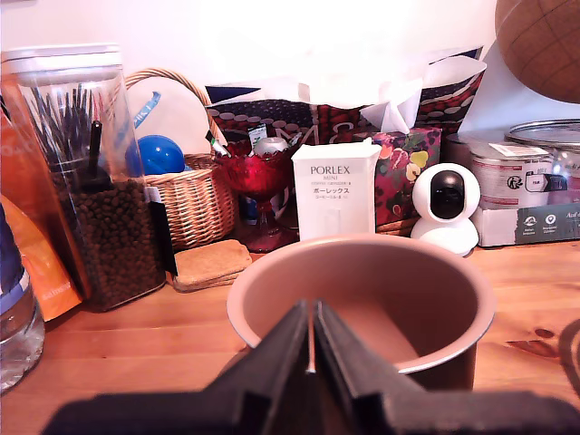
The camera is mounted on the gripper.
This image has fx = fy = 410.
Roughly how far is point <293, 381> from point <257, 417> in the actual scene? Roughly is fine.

approximately 3 cm

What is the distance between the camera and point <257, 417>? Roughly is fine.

approximately 6 cm

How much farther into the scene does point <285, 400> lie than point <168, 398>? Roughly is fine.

approximately 3 cm

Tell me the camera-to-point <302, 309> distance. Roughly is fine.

approximately 12 cm

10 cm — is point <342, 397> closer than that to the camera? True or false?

true

